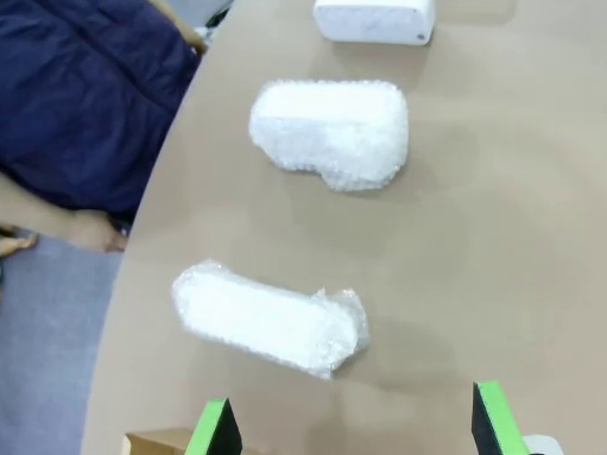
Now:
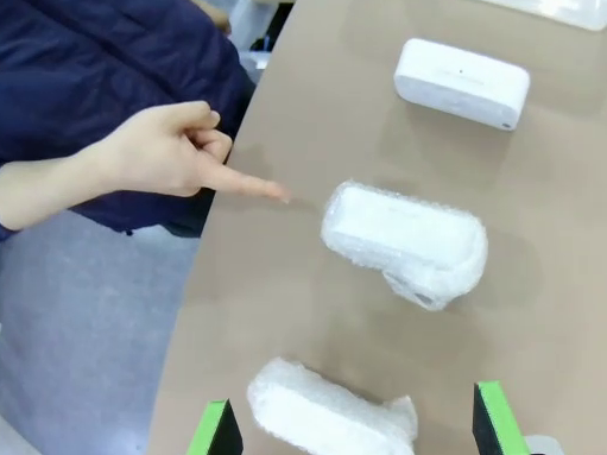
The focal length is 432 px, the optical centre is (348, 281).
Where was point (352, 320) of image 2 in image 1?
[289, 226]
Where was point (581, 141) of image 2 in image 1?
[497, 44]
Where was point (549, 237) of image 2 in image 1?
[480, 120]
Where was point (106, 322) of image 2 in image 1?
[92, 381]
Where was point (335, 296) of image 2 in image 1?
[272, 207]
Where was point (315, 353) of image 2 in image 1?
[254, 267]
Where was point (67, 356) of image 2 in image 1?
[54, 419]
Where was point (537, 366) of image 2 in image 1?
[495, 241]
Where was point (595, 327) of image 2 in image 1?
[550, 194]
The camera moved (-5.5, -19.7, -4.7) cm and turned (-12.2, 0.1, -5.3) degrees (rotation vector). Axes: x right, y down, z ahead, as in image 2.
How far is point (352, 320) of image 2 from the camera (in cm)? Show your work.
Same point in image 1: (289, 226)
Lens distortion: small
Corrected for the turn = (289, 226) rotated by (12.2, -0.1, 5.3) degrees = (295, 123)
Disparity in y = 123 - 320 = -197 px
Pixels from centre = 123 - 281 = -158 px
Depth = (focal length * move down - pixels from centre * move ahead) / disparity = (432 * (-19.7) - (-158) * (-4.7)) / (-197) = (-8510.4 - 742.6) / (-197) = -9253 / (-197) = 47.0 cm
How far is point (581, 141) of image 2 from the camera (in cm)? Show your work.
Same point in image 1: (497, 44)
Lens distortion: too large to triangulate
Estimated depth ~ 42.1 cm
